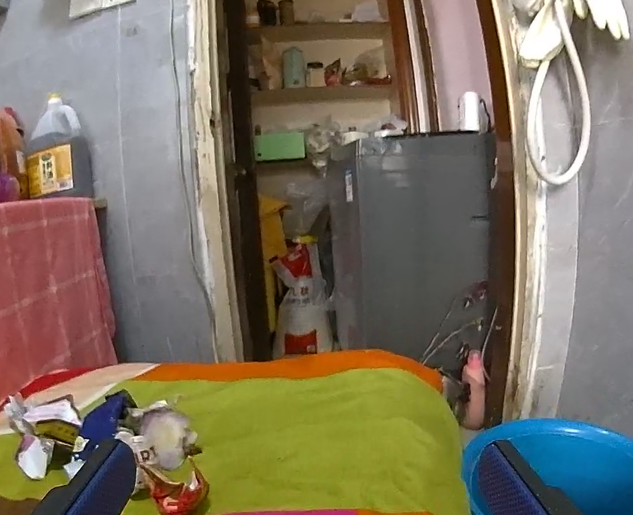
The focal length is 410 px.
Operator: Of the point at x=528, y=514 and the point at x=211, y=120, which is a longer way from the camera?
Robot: the point at x=211, y=120
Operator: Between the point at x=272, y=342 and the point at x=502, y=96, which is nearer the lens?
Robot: the point at x=502, y=96
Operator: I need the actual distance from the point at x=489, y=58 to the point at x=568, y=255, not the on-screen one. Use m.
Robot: 0.533 metres
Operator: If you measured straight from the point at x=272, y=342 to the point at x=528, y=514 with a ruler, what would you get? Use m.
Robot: 1.771 metres
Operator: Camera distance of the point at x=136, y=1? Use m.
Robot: 0.733 metres
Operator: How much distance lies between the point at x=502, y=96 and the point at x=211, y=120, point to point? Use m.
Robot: 0.683 metres
